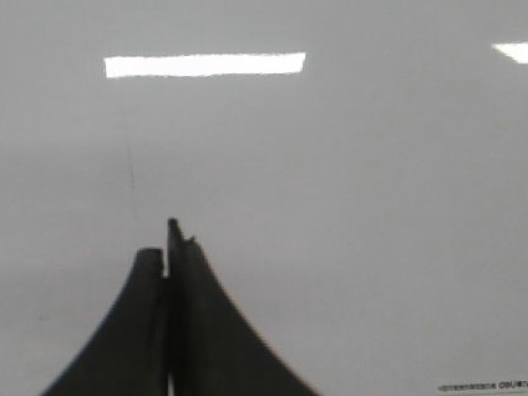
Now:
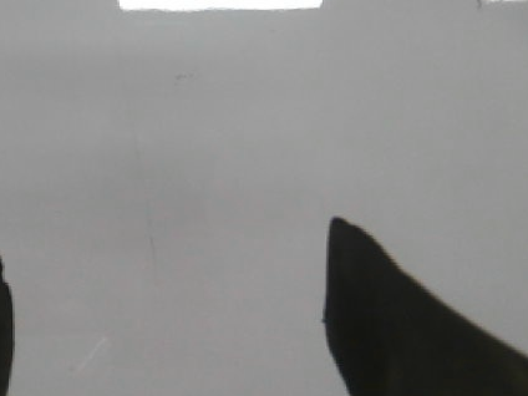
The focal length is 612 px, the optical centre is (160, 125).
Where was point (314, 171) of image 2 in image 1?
[304, 90]
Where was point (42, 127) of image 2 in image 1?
[11, 47]
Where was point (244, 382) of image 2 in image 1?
hidden
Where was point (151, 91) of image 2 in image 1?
[127, 7]
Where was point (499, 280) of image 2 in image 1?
[513, 209]
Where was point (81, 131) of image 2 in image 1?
[53, 51]
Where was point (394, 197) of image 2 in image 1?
[391, 117]
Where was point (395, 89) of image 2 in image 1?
[385, 0]
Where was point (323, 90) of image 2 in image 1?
[310, 3]
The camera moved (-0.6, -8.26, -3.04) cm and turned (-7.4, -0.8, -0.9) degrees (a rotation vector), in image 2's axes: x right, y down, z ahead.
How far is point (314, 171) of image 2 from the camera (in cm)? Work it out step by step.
Same point in image 1: (304, 90)
Lens distortion: small
With the camera's turn undone = (304, 90) rotated by (7.4, 0.8, 0.9) degrees = (317, 12)
Parallax in y = 12 − 171 = -159 px
Pixels from centre = 12 − 125 = -113 px
Depth = (focal length × move down − pixels from centre × move ahead) / parallax = (612 × (-8.26) − (-113) × (-3.04)) / (-159) = (-5055.12 − 343.52) / (-159) = -5398.64 / (-159) = 34.0 cm
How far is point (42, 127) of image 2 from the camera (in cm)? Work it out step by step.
Same point in image 1: (11, 47)
Lens distortion: small
With the camera's turn undone = (11, 47) rotated by (7.4, 0.8, 0.9) degrees = (18, -37)
Parallax in y = -37 − 127 = -164 px
Pixels from centre = -37 − 125 = -162 px
Depth = (focal length × move down − pixels from centre × move ahead) / parallax = (612 × (-8.26) − (-162) × (-3.04)) / (-164) = (-5055.12 − 492.48) / (-164) = -5547.6 / (-164) = 33.8 cm
